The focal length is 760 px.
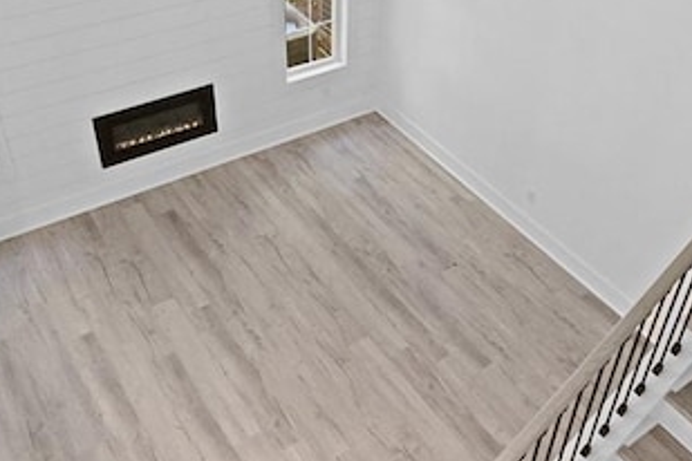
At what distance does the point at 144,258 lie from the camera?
17.9 ft

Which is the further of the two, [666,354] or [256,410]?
[256,410]

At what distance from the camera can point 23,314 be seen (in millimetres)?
5078

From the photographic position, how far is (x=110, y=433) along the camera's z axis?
14.6 feet

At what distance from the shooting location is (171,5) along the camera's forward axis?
17.1 ft

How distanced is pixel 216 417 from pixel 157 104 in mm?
2348

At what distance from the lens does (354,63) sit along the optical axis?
6.44m

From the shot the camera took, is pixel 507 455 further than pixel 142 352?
No

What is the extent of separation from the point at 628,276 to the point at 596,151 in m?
0.84

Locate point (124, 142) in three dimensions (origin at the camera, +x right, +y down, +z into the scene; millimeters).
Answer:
(-1594, -662, 5657)

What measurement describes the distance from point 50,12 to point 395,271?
9.16ft

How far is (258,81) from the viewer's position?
5.99 metres

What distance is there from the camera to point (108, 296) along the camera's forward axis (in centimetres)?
518

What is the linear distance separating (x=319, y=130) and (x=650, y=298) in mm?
4356

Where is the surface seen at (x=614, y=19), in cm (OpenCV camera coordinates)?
(156, -123, 416)

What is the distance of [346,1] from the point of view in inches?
237

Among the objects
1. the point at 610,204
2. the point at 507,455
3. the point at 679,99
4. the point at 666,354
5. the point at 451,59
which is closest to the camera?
the point at 507,455

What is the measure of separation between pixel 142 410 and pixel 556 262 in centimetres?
282

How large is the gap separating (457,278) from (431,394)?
38.0 inches

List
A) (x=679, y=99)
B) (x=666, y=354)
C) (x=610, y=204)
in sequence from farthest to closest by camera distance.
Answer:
(x=610, y=204) → (x=679, y=99) → (x=666, y=354)

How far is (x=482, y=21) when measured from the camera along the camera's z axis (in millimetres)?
5146

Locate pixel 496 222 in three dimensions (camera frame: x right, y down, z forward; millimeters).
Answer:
(1140, -65, 5645)

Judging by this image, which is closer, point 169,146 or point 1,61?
point 1,61
